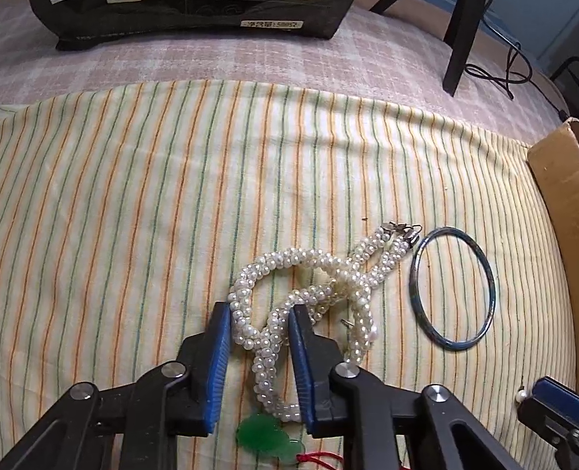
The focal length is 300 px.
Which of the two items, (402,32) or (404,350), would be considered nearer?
(404,350)

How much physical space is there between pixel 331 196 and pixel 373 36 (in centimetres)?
19.1

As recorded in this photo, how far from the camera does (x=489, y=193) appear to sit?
18.4 centimetres

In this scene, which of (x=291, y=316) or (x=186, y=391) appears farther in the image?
(x=291, y=316)

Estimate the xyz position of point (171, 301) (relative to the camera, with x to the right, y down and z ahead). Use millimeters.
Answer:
(-49, 28, 118)

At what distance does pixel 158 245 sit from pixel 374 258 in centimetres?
10.2

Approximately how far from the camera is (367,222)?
152 mm

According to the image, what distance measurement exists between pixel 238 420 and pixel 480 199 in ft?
0.65

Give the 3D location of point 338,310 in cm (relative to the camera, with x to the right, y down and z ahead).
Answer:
(2.2, 3.4, 13.4)

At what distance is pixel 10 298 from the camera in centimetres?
9.5

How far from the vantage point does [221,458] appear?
100 millimetres

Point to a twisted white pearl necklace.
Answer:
(305,289)

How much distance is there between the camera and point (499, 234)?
17.5cm

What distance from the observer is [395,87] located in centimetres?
20.1

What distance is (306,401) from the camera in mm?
75

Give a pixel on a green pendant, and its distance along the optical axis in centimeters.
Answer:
(263, 436), 10.8 centimeters

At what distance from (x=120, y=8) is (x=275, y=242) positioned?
0.19 meters

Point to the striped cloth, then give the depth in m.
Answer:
(60,230), 0.113 m

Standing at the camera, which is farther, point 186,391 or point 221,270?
point 221,270

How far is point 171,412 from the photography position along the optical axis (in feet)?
0.20

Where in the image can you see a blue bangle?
(453, 287)
